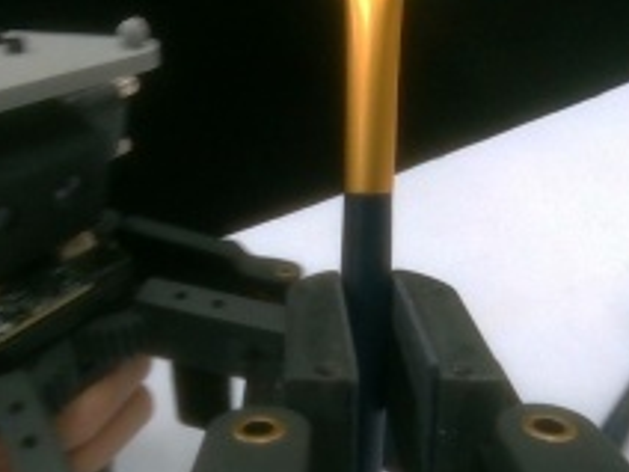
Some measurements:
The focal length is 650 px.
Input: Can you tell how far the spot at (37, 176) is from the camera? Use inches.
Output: Maybe 6.0 in.
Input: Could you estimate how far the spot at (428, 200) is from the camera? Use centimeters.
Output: Around 42.2 cm.
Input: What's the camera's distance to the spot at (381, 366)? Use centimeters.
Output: Estimated at 8.6 cm.
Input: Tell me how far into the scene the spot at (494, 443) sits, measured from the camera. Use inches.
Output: Depth: 2.6 in.
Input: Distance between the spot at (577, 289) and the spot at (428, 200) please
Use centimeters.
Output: roughly 12.8 cm
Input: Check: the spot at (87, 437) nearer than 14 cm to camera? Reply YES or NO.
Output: NO
